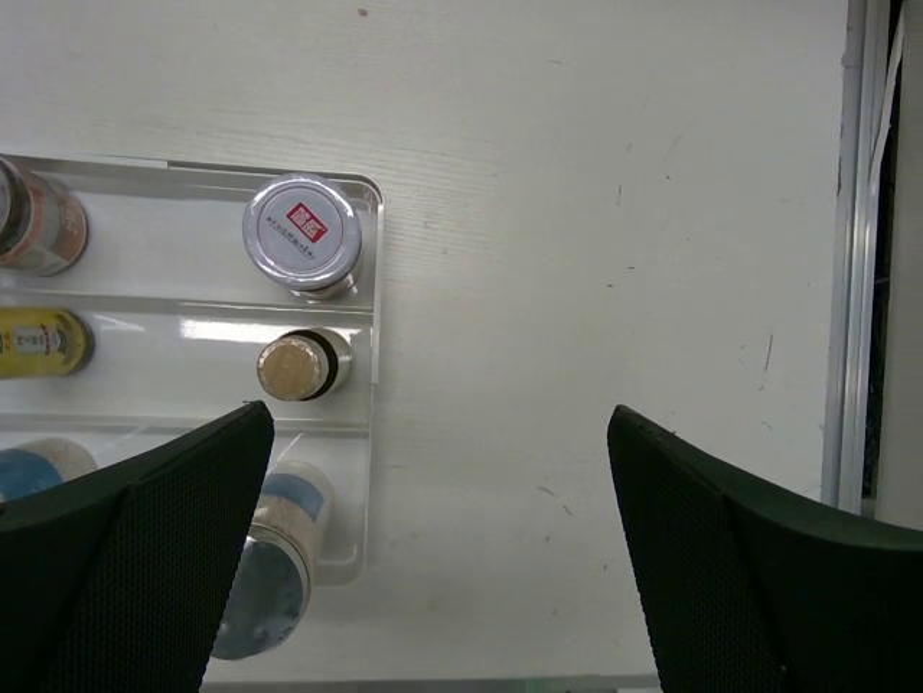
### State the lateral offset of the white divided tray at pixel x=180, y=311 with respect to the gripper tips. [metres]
0.185 left

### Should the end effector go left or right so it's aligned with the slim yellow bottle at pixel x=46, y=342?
left

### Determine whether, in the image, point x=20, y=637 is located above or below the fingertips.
below

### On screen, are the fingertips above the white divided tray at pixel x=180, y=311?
no

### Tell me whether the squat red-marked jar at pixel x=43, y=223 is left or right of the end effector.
left

